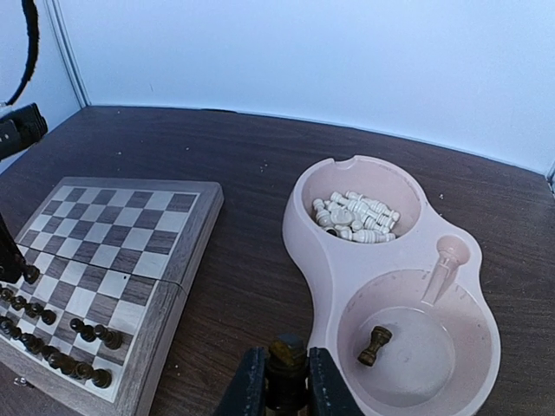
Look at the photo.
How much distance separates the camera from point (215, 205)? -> 33.5 centimetres.
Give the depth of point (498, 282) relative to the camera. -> 25.0 centimetres.
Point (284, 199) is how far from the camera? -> 35.9 centimetres.
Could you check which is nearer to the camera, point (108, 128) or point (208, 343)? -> Point (208, 343).
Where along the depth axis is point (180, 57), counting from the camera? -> 53.4 centimetres.
